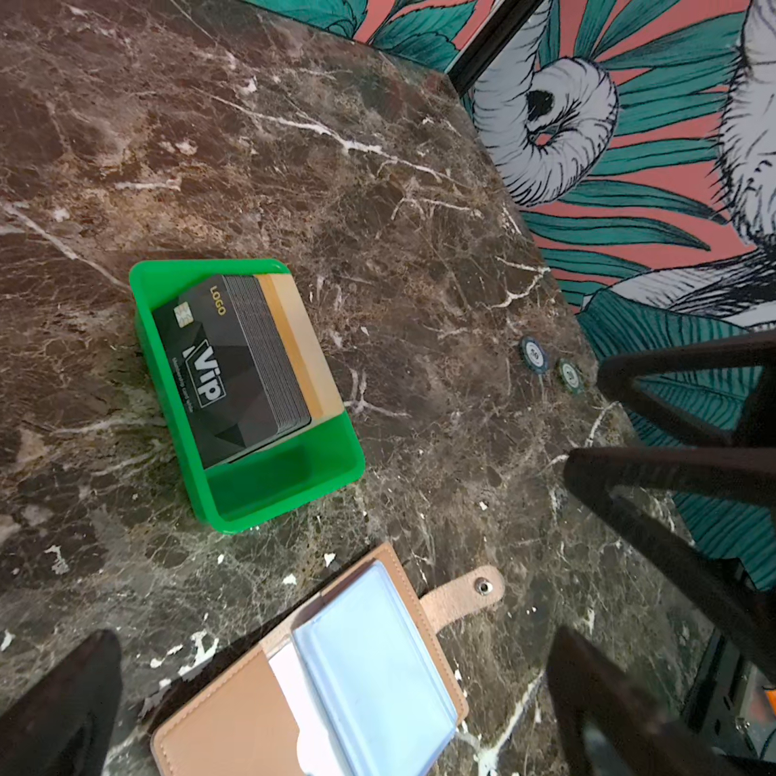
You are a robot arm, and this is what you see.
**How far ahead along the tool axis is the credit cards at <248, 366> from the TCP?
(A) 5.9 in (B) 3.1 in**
A

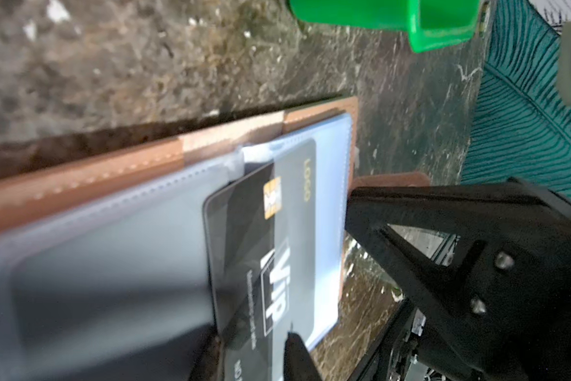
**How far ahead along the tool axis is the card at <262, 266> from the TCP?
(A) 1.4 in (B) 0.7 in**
B

